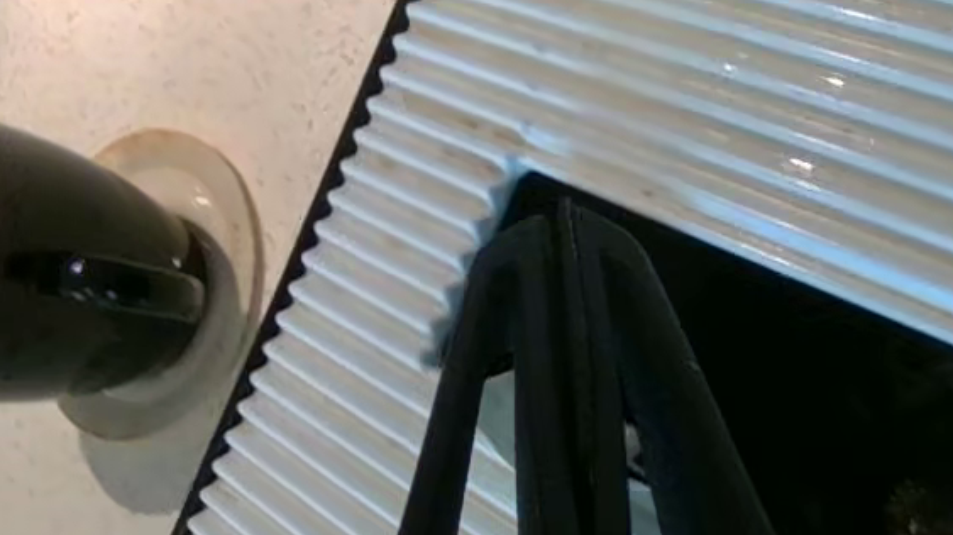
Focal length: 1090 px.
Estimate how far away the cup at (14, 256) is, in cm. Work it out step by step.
Actual size ≈ 8.4 cm
Edges: (14, 129), (14, 398)
Size in the image = 398 - 129 = 269 px
Depth = focal length · actual size / size in the image = 1090 · 8.4 / 269 = 34.0 cm
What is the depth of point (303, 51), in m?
0.393
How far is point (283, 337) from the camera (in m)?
0.169
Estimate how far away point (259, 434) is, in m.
0.169
